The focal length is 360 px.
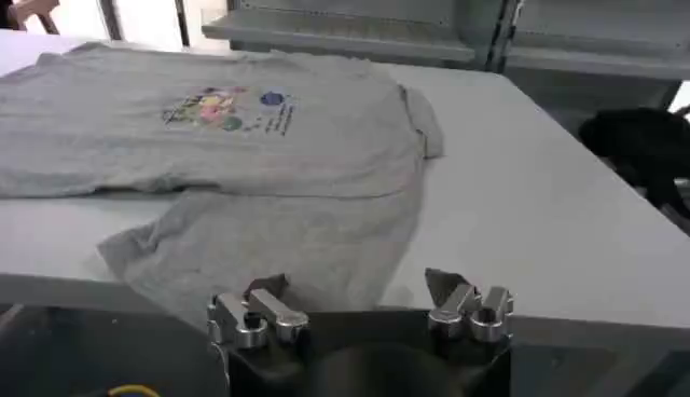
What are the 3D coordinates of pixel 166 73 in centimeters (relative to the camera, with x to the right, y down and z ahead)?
(-28.6, -20.5, 55.5)

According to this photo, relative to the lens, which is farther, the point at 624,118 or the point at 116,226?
the point at 624,118

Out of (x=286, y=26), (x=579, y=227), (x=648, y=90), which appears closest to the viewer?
(x=579, y=227)

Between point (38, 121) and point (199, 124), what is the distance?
0.564ft

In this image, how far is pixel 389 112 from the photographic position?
0.484 m

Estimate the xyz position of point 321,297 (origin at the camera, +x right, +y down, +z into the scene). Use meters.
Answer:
(-0.017, 0.058, 0.225)

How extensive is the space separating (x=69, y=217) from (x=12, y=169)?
3.84 inches

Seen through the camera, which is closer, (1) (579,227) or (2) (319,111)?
(1) (579,227)

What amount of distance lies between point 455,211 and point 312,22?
1236mm

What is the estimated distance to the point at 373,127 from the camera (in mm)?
438

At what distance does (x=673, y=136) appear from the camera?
3.997ft

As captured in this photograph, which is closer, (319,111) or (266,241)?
(266,241)

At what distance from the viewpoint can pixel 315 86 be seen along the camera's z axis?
0.551 metres

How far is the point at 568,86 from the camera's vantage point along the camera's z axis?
1497 mm

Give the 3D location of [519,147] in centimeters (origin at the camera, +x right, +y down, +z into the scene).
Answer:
(20.8, -7.1, 43.6)

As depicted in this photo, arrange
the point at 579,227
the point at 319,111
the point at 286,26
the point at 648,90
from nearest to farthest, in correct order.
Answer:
the point at 579,227, the point at 319,111, the point at 286,26, the point at 648,90

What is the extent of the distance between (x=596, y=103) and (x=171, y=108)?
171.9 centimetres

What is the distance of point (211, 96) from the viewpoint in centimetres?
48.6

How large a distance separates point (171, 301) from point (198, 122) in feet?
0.875

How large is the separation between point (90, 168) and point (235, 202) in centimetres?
14.4

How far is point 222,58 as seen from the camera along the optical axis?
2.072ft

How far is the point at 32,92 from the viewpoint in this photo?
0.456 m

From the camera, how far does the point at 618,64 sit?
118.7 centimetres
